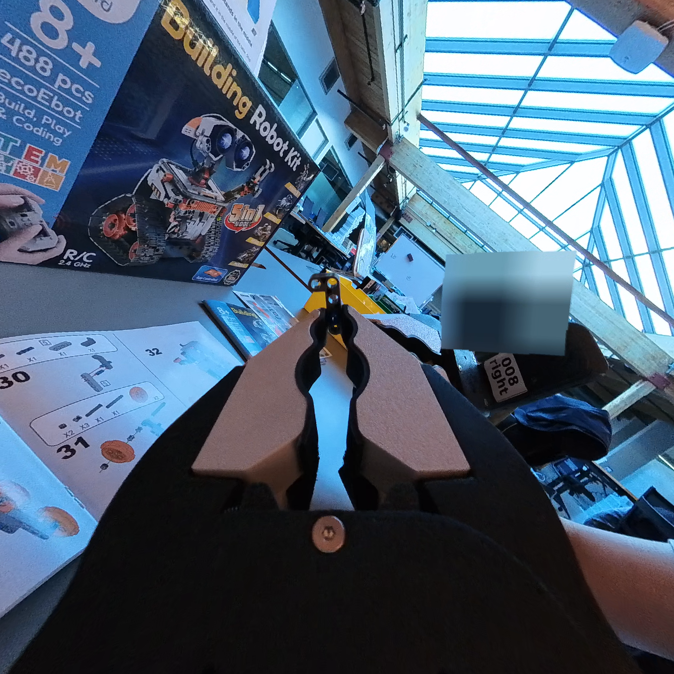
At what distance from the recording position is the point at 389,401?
0.082 meters

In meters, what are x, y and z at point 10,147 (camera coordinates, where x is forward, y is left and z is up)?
(0.165, 0.190, 0.111)

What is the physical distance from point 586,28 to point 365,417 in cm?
623.2

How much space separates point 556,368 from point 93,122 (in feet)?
1.174

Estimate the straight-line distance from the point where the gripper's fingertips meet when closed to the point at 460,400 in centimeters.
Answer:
8.6

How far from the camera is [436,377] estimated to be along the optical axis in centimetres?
9.0

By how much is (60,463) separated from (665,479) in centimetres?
748.0

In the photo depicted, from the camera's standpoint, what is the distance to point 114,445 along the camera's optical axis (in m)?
0.158

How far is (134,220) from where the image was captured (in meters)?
0.253

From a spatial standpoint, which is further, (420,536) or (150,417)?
(150,417)

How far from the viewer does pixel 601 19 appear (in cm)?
174.2

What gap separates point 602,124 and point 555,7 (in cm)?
207.7

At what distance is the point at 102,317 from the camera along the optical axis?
0.749 feet

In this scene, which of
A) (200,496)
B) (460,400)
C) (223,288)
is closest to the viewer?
(200,496)

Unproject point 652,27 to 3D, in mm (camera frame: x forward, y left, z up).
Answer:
(1584, -1765, 1734)

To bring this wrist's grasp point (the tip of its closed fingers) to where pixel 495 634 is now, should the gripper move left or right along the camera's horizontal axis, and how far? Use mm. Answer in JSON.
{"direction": "right", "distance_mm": 23}

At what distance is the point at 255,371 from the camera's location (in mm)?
93

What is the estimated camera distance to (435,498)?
2.32 inches

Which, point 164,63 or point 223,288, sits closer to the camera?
point 164,63

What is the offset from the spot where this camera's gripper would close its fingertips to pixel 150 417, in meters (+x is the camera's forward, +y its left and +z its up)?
(0.033, 0.122, -0.067)

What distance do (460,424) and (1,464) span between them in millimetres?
177

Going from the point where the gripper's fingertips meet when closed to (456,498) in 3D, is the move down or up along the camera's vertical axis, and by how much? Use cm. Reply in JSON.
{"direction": "down", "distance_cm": 4.8}

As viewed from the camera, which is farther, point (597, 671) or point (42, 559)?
point (42, 559)

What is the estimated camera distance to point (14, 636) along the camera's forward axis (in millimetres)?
97

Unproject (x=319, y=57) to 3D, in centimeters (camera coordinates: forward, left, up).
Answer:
(481.4, 29.6, 476.6)

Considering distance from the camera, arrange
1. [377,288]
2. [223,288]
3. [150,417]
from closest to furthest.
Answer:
1. [150,417]
2. [223,288]
3. [377,288]

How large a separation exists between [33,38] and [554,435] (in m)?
1.497
